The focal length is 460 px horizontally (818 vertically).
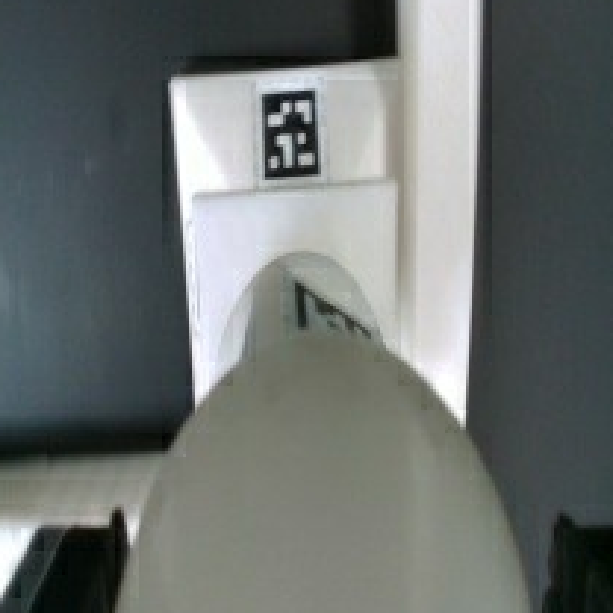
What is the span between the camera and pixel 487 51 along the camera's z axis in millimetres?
183

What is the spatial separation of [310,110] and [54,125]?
98 millimetres

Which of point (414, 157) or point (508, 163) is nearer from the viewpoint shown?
point (414, 157)

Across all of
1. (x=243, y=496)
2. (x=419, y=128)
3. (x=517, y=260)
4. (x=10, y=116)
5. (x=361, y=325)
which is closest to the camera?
(x=243, y=496)

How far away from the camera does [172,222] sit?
18.8 centimetres

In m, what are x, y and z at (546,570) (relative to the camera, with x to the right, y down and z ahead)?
(0.116, 0.072, 0.225)

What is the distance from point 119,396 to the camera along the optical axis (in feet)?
0.656

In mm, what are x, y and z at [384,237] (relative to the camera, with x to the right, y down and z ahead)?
(22, -11, 130)

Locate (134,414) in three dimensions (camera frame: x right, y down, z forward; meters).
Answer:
(-0.074, 0.026, 0.202)

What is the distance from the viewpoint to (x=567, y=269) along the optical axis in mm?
200

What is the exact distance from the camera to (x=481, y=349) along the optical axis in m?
0.205

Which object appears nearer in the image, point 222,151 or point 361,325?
point 361,325

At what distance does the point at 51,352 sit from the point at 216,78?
0.096 meters

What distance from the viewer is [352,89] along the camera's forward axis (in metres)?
0.171

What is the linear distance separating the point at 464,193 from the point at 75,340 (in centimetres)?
15.7

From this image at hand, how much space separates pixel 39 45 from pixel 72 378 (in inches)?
2.97

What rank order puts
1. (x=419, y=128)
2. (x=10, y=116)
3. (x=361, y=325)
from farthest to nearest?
(x=10, y=116) > (x=419, y=128) > (x=361, y=325)

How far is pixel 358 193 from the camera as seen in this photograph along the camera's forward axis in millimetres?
127

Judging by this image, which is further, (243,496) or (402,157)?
(402,157)

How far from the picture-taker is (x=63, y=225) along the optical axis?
0.610 ft

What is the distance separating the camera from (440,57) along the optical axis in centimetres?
15.3

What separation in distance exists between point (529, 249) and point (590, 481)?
7.5cm

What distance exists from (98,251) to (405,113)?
12.5cm
